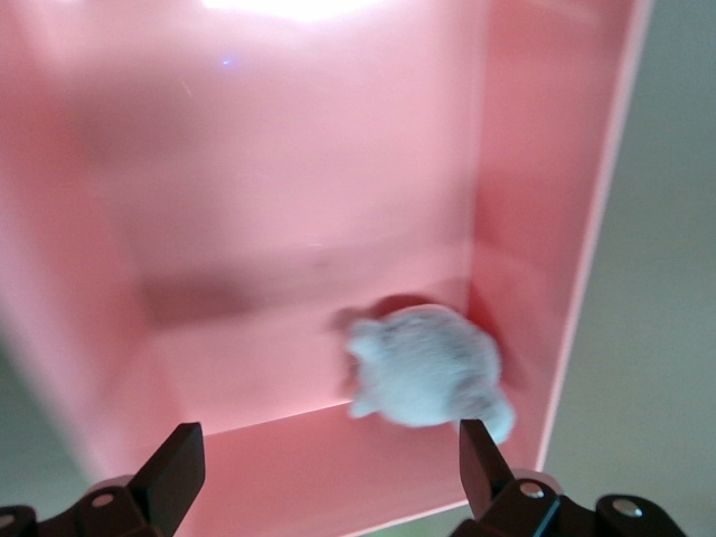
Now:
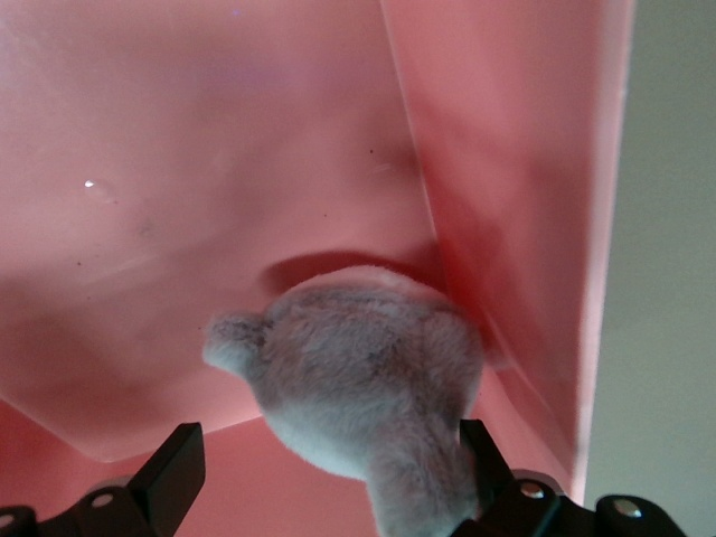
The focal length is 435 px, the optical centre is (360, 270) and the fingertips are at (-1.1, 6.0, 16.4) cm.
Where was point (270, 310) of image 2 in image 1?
[393, 319]
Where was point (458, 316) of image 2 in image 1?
[490, 333]
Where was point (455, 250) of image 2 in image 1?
[484, 300]
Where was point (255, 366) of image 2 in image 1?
[382, 352]
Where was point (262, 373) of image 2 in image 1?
[387, 356]
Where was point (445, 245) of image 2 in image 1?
[477, 298]
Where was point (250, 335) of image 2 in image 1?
[379, 333]
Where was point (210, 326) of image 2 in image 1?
[352, 326]
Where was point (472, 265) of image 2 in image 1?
[494, 309]
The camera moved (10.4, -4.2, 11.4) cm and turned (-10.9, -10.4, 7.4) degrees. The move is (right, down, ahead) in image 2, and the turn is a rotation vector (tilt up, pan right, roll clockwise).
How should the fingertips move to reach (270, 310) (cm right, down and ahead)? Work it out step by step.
Same point in image 1: (393, 319)
Lens distortion: small
Without the rotation = (393, 319) rotated by (10.9, 10.4, -7.4) degrees = (475, 226)
Disparity in x = 475 - 270 = 205 px
Pixels from centre = 475 - 360 = 115 px
Depth = (focal length × move right - pixels from centre × move ahead) / disparity = (435 × 10.4 - 115 × 11.4) / 205 = (4524 - 1311) / 205 = 3213 / 205 = 15.7 cm
Right of the camera = (x - centre x) × depth / focal length = (270 - 360) × 15.7 / 435 = -3.2 cm
Down from the camera = (y - centre y) × depth / focal length = (310 - 270) × 15.7 / 435 = 1.4 cm
Offset = (right, down, depth) - fingertips = (-3.2, 1.4, 15.7) - (-1.1, 6.0, 16.4) = (-2.1, -4.6, -0.7) cm
Between the fingers? no
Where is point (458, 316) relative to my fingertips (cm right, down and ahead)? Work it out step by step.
Same point in image 1: (490, 333)
Lens distortion: small
Without the rotation = (490, 333) rotated by (10.9, 10.4, -7.4) degrees = (583, 228)
Disparity in x = 583 - 458 = 125 px
Pixels from centre = 583 - 360 = 223 px
Depth = (focal length × move right - pixels from centre × move ahead) / disparity = (435 × 10.4 - 223 × 11.4) / 125 = (4524 - 2542.2) / 125 = 1981.8 / 125 = 15.9 cm
Right of the camera = (x - centre x) × depth / focal length = (458 - 360) × 15.9 / 435 = 3.6 cm
Down from the camera = (y - centre y) × depth / focal length = (316 - 270) × 15.9 / 435 = 1.7 cm
Offset = (right, down, depth) - fingertips = (3.6, 1.7, 15.9) - (-1.1, 6.0, 16.4) = (4.7, -4.3, -0.5) cm
Between the fingers? no
